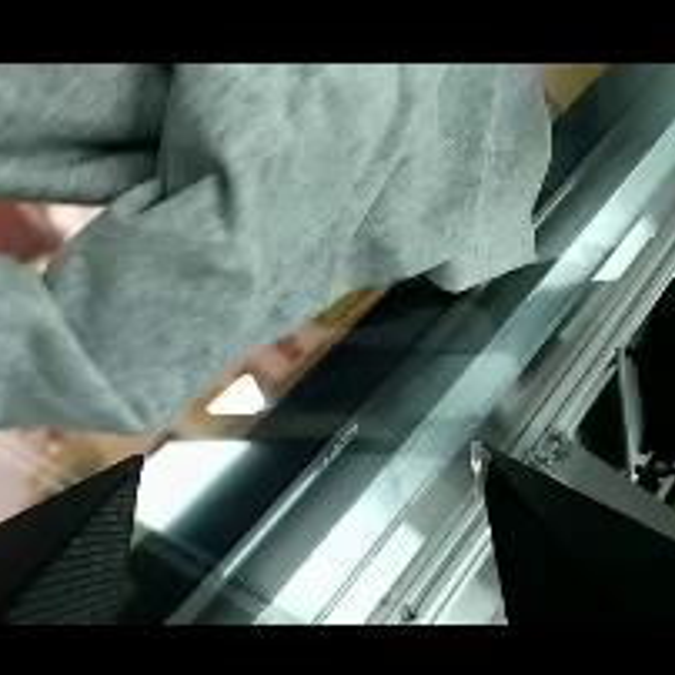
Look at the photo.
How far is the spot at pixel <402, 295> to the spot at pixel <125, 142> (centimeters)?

about 20.4 cm

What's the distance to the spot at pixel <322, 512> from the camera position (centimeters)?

about 38.8 cm

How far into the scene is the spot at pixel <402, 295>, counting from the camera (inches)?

about 16.8 in

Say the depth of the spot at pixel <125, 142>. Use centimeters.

about 25.7 cm

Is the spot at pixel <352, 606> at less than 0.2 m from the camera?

no

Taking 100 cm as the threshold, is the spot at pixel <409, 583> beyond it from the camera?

no

